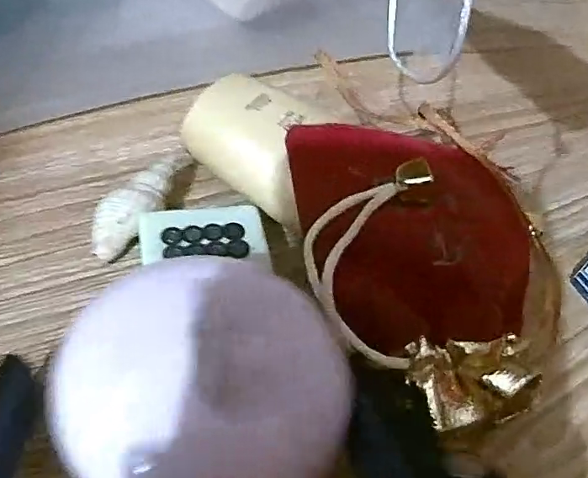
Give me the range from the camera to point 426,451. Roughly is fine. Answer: 8 cm.
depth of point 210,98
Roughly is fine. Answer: 16 cm.
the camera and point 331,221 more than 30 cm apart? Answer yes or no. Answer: No.
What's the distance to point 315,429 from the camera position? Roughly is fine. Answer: 9 cm.
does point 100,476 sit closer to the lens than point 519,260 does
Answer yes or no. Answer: Yes.
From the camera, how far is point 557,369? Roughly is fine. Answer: 15 cm.
